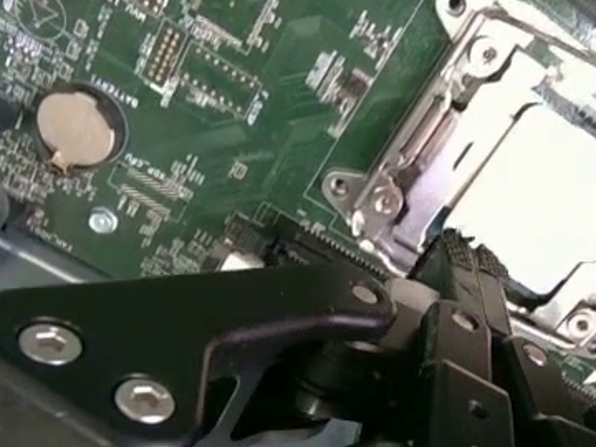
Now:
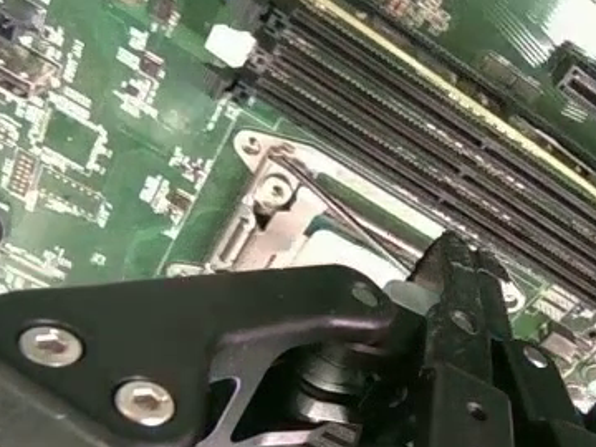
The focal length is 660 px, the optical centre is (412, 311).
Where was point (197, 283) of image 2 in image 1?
on the gripper
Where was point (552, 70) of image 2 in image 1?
out of view
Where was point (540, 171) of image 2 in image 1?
out of view
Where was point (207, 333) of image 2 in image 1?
on the gripper
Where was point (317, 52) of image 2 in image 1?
out of view
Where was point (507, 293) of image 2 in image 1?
out of view
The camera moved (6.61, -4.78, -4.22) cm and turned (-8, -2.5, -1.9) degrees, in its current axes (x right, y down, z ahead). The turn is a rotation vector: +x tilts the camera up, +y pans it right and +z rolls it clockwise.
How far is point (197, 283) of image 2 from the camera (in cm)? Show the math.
In image 1: it moves with the camera, so can't triangulate
Estimated depth ≈ 9.1 cm
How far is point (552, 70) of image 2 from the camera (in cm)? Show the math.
In image 1: out of view, so can't triangulate
Estimated depth ≈ 17.0 cm
